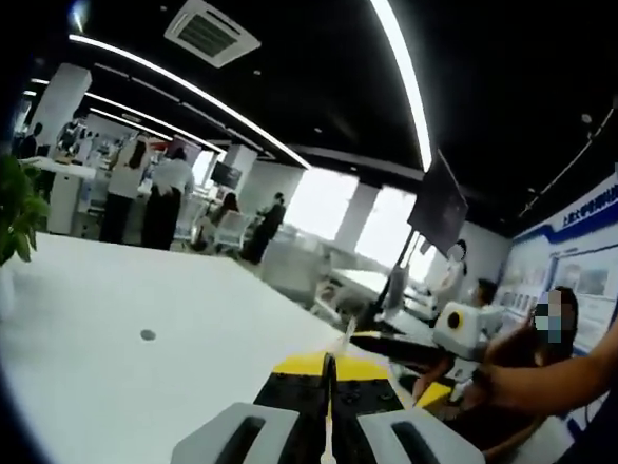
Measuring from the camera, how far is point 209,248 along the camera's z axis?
304.1 cm

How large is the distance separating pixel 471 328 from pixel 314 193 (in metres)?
5.261

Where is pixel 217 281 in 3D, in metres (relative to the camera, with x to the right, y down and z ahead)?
(-0.383, 0.197, 0.860)

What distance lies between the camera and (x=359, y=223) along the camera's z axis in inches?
184.36

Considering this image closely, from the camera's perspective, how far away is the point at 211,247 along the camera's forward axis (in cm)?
303.2

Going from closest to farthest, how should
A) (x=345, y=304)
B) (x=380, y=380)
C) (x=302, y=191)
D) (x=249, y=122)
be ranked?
(x=380, y=380), (x=345, y=304), (x=249, y=122), (x=302, y=191)

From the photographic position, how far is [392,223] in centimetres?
433.1

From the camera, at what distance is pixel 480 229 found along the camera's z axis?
11.278ft

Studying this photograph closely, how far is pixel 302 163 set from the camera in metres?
5.380

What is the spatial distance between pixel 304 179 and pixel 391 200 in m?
2.285

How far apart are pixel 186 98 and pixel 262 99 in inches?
82.03

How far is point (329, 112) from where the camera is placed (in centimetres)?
293.0

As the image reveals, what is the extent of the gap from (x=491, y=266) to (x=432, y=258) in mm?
1205

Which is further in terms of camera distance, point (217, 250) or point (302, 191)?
point (302, 191)

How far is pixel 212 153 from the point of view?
18.420 feet

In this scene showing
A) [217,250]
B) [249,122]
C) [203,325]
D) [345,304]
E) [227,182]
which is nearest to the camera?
[203,325]

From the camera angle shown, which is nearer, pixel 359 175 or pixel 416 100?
pixel 416 100

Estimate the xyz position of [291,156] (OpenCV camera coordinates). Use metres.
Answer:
(-0.429, -1.767, 5.028)

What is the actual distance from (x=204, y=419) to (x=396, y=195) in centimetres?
475.9

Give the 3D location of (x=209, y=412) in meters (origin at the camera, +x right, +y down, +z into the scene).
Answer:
(-0.189, 0.312, 0.268)

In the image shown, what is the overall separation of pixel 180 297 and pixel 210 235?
2658mm

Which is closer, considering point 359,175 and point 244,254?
point 244,254

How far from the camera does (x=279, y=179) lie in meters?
5.612
